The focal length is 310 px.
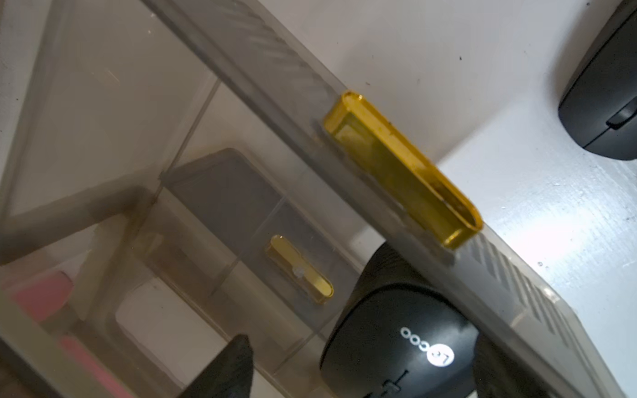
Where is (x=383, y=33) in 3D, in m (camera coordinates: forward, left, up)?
(0.180, -0.041, 0.095)

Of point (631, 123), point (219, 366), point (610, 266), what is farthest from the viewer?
point (610, 266)

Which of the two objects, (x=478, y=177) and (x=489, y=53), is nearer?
(x=489, y=53)

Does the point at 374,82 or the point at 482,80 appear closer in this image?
the point at 482,80

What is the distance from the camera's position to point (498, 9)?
151 millimetres

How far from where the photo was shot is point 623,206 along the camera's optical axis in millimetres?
159

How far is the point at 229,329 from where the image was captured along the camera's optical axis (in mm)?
301

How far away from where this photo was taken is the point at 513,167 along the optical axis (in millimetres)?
176

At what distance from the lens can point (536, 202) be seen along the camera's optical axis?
17.7 centimetres

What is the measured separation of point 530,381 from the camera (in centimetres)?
6.8

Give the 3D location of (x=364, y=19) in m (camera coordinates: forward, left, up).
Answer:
(0.181, -0.029, 0.104)

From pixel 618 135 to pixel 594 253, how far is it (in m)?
0.075

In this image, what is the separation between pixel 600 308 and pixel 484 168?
0.117 meters

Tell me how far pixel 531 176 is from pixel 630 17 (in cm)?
8.6

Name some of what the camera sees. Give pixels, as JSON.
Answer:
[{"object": "yellow handle", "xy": [404, 172]}]

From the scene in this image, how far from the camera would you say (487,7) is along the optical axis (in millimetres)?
152

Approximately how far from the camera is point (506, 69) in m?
0.159

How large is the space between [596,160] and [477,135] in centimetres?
6.6
